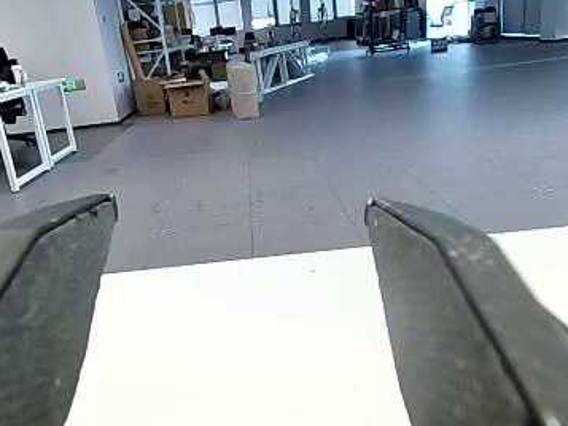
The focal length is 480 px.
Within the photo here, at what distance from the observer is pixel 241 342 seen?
369 mm

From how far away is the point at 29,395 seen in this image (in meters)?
0.065

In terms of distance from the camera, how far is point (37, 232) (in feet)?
0.230

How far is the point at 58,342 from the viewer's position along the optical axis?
2.92 inches

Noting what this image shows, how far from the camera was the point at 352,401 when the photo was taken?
307 mm

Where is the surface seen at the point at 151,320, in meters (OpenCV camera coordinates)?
(-0.112, 0.091, 0.405)

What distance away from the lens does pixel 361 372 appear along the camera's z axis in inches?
12.95

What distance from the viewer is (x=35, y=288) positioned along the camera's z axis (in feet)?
0.220

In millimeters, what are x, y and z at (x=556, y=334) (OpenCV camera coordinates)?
(31, 14, 59)

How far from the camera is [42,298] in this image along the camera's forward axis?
69 millimetres

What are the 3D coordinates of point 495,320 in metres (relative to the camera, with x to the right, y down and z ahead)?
(0.025, 0.013, 0.060)

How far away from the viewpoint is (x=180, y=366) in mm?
350
